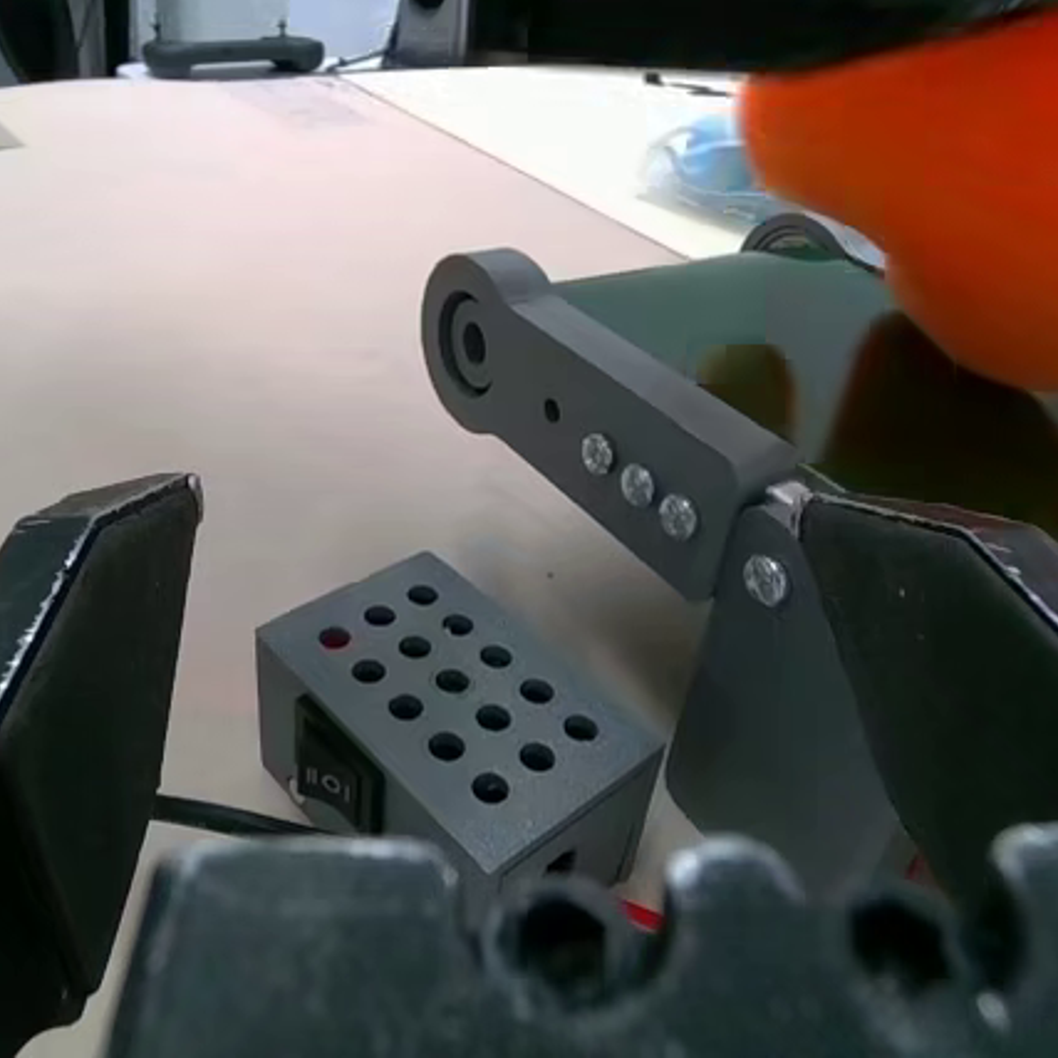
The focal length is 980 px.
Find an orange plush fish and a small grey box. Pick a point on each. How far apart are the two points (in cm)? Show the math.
Orange plush fish: pixel (1039, 164), depth ≈ 14.9 cm
Small grey box: pixel (424, 717), depth ≈ 15.4 cm
Gap across the image ≈ 12.8 cm
Depth gap = 15.4 - 14.9 = 0.5 cm
Straight-line distance = sqrt(gap across the image^2 + depth gap^2) = sqrt(12.8^2 + 0.5^2) = 12.8 cm
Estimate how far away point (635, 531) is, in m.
0.17
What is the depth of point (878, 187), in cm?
17.0
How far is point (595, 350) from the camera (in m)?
0.17
